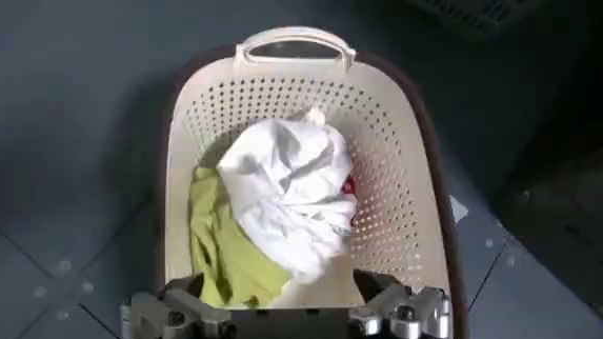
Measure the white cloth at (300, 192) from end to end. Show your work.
True size ≈ 20.0 cm
Endpoints: (246, 130), (341, 239)
Size in pixels = √((341 − 246)² + (239 − 130)²) = 145 px
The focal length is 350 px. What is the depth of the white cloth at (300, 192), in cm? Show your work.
Distance = focal length × true size / size in pixels = 350 × 20.0 / 145 = 48.3 cm
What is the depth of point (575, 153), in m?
0.504
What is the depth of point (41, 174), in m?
0.549
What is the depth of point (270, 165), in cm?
47.0
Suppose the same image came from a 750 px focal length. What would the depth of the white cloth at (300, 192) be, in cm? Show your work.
Distance = focal length × true size / size in pixels = 750 × 20.0 / 145 = 103.4 cm
